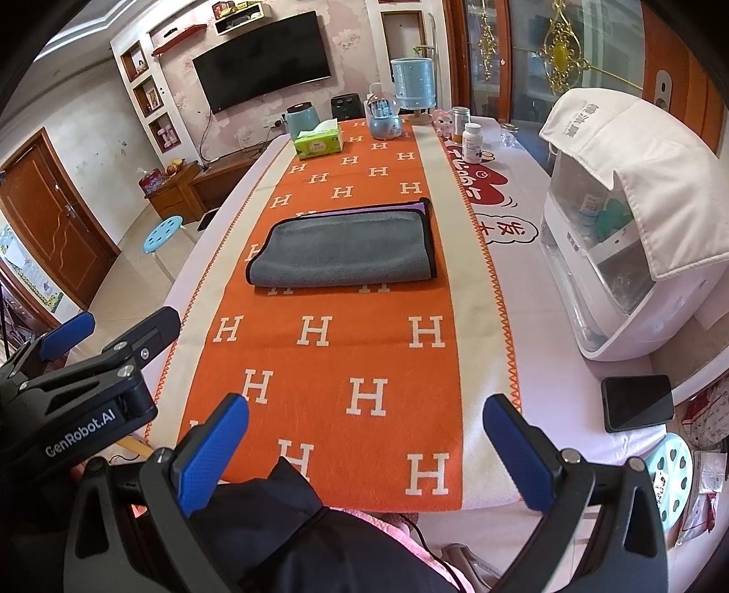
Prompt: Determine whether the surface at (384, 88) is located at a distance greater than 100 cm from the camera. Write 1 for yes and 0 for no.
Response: 1

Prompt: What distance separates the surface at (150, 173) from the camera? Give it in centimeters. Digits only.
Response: 173.8

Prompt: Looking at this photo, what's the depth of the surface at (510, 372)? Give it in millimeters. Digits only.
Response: 297

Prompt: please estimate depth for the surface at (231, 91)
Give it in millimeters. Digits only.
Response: 1562

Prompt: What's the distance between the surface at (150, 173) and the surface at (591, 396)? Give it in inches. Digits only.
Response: 120.1

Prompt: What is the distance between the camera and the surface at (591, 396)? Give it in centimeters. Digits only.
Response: 25.5

